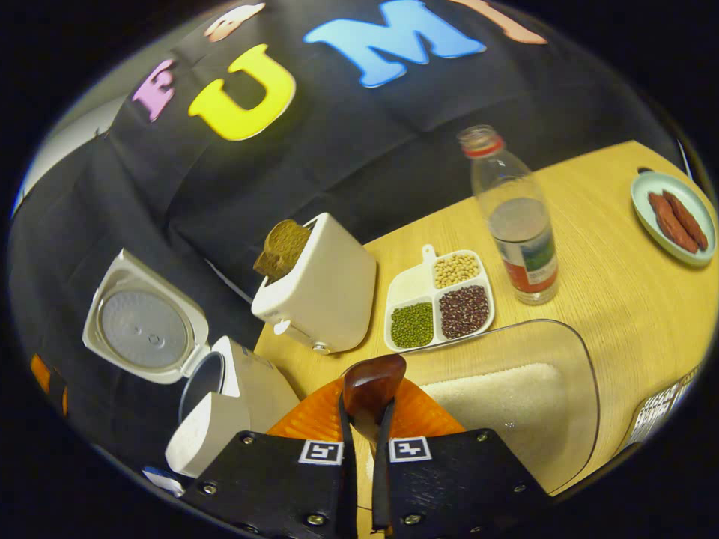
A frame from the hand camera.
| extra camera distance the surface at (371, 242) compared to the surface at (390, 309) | 22 centimeters |
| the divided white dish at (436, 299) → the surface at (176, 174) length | 84 centimeters |
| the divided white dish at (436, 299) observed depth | 32 centimeters |
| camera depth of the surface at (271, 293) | 31 centimeters |
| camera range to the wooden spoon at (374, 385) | 9 centimeters |
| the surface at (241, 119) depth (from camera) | 44 centimeters |
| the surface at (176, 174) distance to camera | 56 centimeters |
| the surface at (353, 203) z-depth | 58 centimeters |
